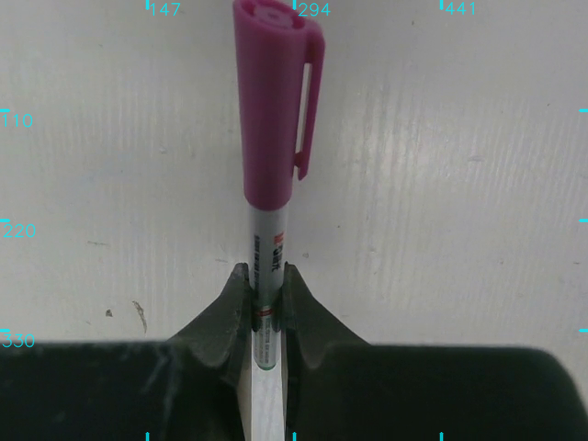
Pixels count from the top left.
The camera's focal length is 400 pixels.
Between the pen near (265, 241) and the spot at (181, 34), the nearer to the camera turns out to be the pen near (265, 241).
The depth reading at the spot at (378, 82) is 16 centimeters.
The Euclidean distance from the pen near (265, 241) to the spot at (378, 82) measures 9 centimeters.
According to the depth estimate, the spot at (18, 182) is 17 centimeters from the camera.
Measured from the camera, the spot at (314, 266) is 18 centimeters away.
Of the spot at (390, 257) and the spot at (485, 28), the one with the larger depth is the spot at (390, 257).
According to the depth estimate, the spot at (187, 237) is 18 centimeters from the camera.
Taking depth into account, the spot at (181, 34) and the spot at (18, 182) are 10 centimeters apart.
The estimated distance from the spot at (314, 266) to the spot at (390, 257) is 3 centimeters.
